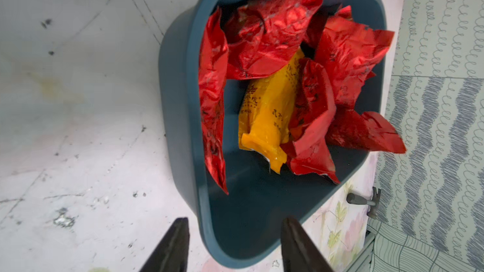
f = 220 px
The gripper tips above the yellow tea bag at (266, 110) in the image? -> no
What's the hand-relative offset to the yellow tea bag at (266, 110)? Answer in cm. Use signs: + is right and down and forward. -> 2.5, -0.7, 9.1
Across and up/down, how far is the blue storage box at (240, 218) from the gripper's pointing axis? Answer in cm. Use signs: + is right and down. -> 0.4, 5.8
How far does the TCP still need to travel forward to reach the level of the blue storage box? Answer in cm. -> 4.9
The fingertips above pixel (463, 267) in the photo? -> yes
